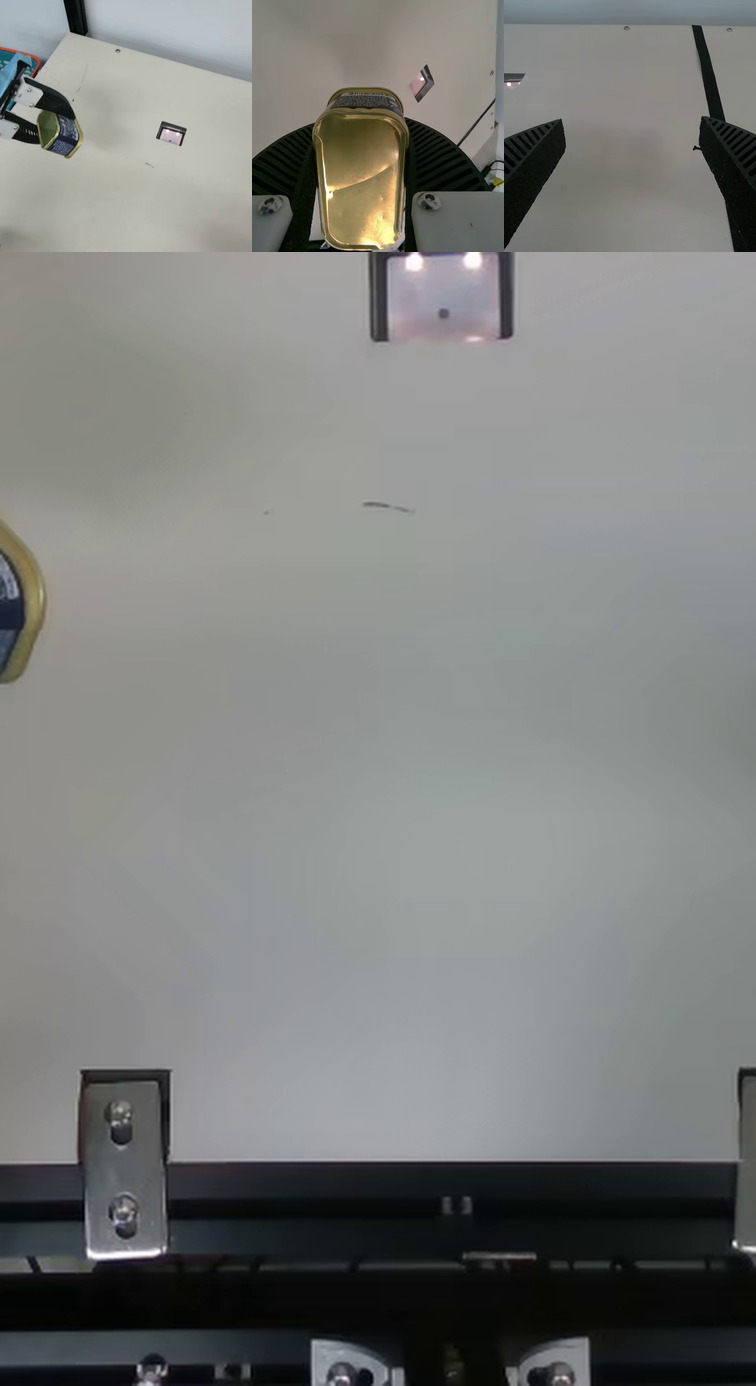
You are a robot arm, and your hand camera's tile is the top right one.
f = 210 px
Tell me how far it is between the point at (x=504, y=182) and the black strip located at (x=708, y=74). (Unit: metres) roughly 0.397 metres
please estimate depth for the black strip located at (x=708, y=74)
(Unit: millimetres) roughly 397 millimetres
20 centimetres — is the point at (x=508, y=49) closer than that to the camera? no
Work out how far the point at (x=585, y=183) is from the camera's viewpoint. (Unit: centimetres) roughly 28.1 centimetres
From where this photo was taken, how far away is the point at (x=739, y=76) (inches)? roughly 15.3 inches
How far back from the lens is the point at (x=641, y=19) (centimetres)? roughly 55.5 centimetres
